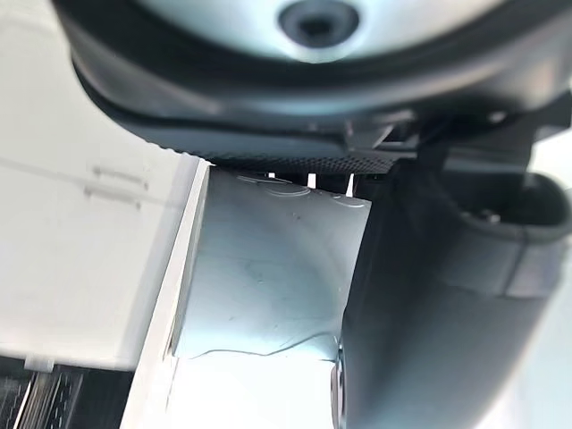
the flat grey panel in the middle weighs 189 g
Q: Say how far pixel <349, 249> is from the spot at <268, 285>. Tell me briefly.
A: I'd say 3.0 centimeters.
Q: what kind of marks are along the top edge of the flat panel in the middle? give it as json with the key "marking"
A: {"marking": "thin pale curved lines"}
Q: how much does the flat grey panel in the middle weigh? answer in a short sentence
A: the flat grey panel weighs 189 g.
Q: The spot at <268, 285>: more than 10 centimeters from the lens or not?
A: no
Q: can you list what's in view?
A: there's a rounded dark part with a screw at the top, a dark cylinder on the right, a flat grey panel in the middle and a cabinet with handles on the left.
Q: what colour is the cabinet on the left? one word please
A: white
